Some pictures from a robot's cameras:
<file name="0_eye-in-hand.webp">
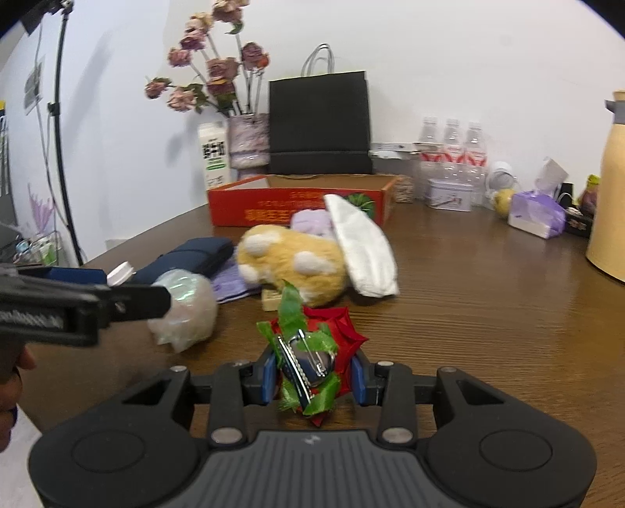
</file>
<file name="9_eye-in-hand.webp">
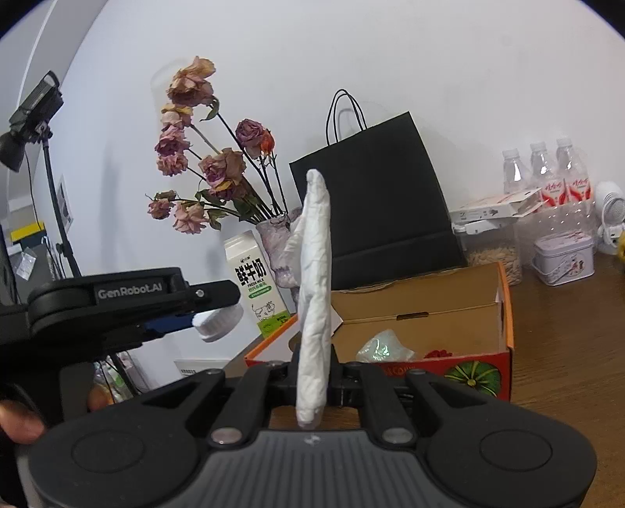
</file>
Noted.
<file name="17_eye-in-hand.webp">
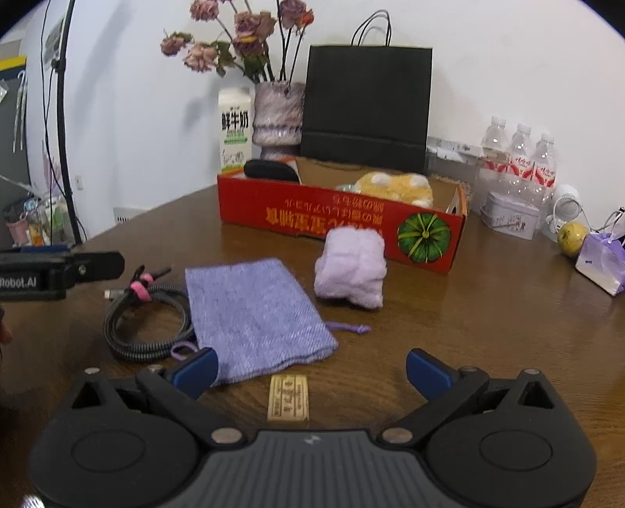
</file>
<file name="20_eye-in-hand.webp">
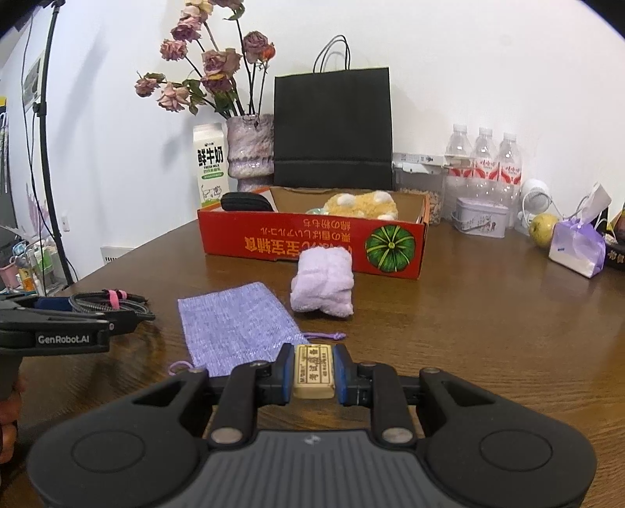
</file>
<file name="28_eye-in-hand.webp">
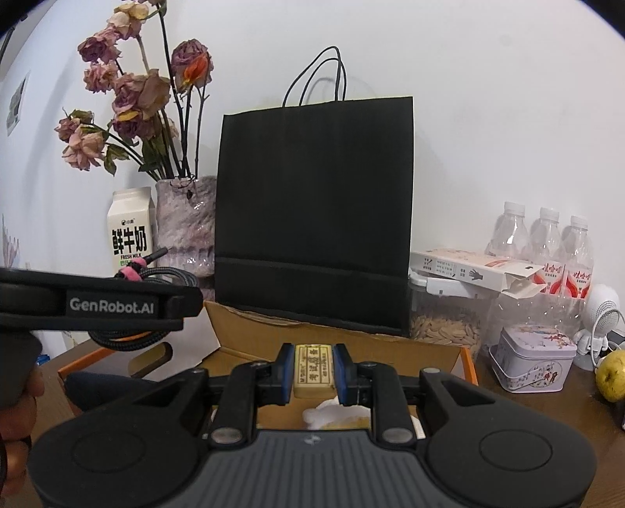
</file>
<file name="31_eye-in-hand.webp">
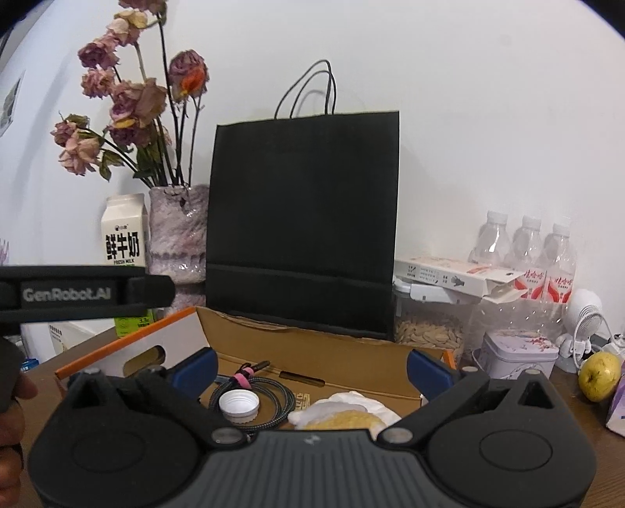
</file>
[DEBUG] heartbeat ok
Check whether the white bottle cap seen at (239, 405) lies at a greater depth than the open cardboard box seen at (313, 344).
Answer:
No
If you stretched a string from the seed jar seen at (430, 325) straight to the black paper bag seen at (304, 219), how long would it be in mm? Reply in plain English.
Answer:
202 millimetres
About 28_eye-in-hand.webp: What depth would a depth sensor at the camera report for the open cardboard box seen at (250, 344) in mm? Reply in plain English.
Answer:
That's 359 millimetres.
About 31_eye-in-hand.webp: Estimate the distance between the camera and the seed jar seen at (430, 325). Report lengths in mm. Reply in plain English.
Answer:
342 millimetres from the camera.
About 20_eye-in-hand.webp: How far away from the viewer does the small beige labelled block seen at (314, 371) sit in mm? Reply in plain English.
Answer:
It's 112 millimetres away.
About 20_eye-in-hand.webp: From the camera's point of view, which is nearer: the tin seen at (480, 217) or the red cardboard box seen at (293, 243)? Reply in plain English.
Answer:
The red cardboard box is closer to the camera.
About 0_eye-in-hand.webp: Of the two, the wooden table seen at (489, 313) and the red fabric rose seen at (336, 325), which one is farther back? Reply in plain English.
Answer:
The wooden table is farther.
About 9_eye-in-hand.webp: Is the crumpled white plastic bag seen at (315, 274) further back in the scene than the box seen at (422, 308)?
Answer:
No
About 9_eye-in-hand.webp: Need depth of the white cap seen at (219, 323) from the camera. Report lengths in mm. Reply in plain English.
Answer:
199 millimetres, roughly.
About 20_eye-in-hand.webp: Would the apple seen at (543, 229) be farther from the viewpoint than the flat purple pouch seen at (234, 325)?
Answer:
Yes
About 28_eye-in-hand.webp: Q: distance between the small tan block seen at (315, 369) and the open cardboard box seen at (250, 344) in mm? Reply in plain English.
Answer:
The distance is about 262 millimetres.
